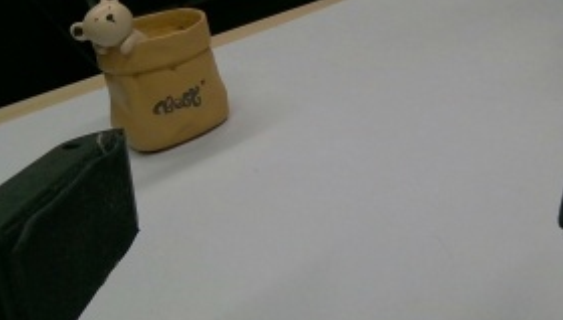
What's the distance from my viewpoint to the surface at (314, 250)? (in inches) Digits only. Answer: 8.3
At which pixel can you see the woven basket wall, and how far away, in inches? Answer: not visible
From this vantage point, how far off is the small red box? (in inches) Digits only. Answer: not in view
